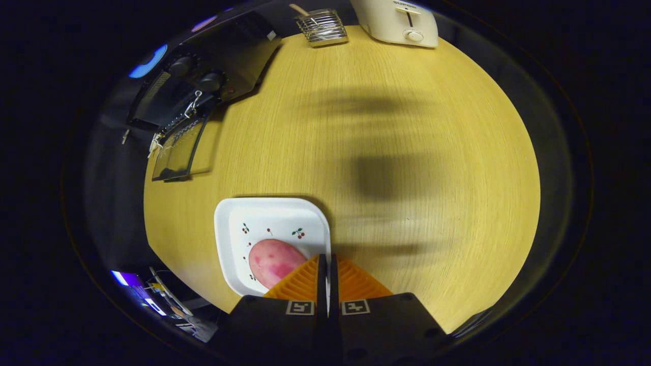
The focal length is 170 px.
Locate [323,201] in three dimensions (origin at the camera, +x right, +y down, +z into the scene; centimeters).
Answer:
(-0.6, 1.2, 15.9)

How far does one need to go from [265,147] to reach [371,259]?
18.1 centimetres

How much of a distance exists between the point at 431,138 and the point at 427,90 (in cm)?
7.6

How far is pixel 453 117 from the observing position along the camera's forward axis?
12.8 centimetres

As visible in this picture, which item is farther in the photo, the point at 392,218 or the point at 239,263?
the point at 239,263

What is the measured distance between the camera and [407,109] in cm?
14.2

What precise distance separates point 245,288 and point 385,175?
9.37 inches

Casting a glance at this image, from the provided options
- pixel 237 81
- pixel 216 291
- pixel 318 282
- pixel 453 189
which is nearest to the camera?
pixel 318 282

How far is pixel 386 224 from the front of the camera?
0.470 ft

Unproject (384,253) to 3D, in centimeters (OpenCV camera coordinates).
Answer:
(5.2, 6.9, 14.1)

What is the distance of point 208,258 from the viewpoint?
0.205 metres

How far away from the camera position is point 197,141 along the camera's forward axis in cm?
16.8

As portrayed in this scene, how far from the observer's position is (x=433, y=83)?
133mm

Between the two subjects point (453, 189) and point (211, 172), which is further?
point (211, 172)

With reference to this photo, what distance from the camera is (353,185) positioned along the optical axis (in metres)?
0.153

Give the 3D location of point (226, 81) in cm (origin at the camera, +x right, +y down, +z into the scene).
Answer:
(-13.8, -16.7, 14.3)

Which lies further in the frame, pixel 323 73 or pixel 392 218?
pixel 323 73

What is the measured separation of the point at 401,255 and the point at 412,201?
60mm

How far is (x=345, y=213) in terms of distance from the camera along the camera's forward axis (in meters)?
0.153

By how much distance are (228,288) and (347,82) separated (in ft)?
1.289

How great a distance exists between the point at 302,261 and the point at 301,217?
0.169 feet

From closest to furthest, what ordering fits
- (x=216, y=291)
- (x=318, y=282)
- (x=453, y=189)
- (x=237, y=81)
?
(x=318, y=282), (x=453, y=189), (x=237, y=81), (x=216, y=291)

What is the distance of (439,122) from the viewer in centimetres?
13.3
